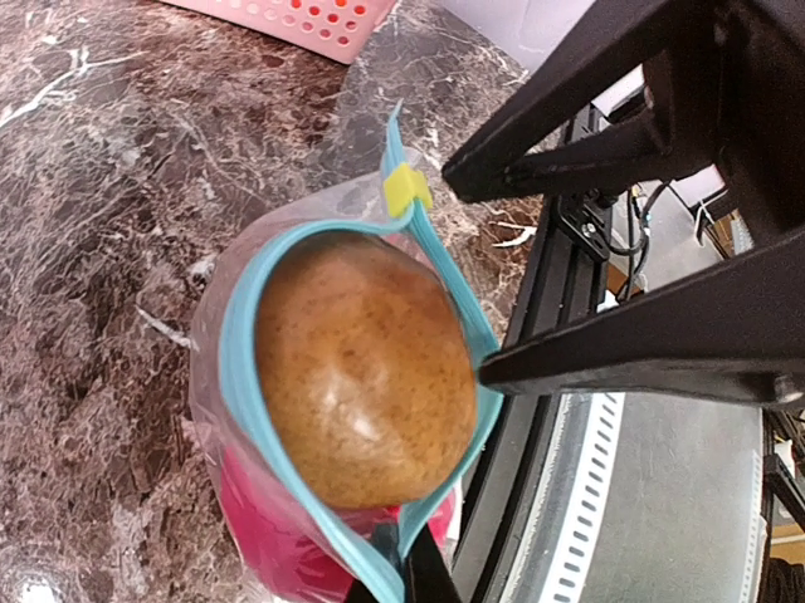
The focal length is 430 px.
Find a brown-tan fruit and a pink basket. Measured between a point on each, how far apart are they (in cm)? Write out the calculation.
Brown-tan fruit: at (367, 377), depth ≈ 5.9 cm
Pink basket: at (333, 28), depth ≈ 27.0 cm
Offset in the image plane ≈ 21.5 cm
Depth offset = 27.0 - 5.9 = 21.1 cm
Distance = sqrt(offset in the image plane^2 + depth offset^2) = sqrt(21.5^2 + 21.1^2) = 30.1 cm
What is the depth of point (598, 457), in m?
0.266
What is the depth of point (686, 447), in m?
0.326
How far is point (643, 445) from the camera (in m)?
0.295
